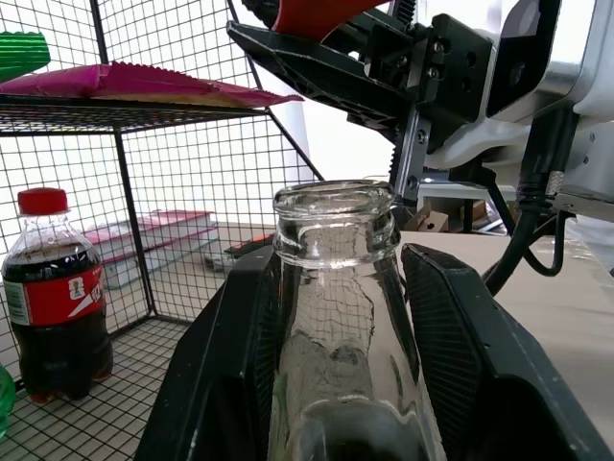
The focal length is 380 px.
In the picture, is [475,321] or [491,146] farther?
[491,146]

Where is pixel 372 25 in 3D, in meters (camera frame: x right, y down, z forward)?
(0.025, -0.080, 0.146)

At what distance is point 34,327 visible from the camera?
0.28 metres

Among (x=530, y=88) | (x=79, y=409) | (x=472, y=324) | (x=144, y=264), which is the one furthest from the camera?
(x=144, y=264)

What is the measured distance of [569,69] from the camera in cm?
11.5

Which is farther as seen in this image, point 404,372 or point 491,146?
point 491,146

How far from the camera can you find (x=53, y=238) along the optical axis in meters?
0.27

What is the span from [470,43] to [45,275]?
30.3 cm

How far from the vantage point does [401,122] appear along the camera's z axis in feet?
0.51

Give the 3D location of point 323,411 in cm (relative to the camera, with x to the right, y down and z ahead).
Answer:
(0.4, 4.0, 8.4)

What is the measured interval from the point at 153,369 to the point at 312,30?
1.048 ft

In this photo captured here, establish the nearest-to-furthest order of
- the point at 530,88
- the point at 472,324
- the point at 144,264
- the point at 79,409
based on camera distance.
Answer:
the point at 472,324 < the point at 530,88 < the point at 79,409 < the point at 144,264

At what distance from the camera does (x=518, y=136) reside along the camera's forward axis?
0.16 m

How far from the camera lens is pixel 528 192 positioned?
0.454 feet

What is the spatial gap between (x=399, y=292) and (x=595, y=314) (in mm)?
393

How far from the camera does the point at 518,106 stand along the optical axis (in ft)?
0.44

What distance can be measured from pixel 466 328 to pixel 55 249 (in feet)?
0.98

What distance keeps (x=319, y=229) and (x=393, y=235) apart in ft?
0.06

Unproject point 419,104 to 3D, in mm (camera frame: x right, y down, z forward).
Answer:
(43, -49, 145)

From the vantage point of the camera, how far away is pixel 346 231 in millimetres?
81

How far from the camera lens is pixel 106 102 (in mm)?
181

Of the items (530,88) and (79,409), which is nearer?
(530,88)

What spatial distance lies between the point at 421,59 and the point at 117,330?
0.40m
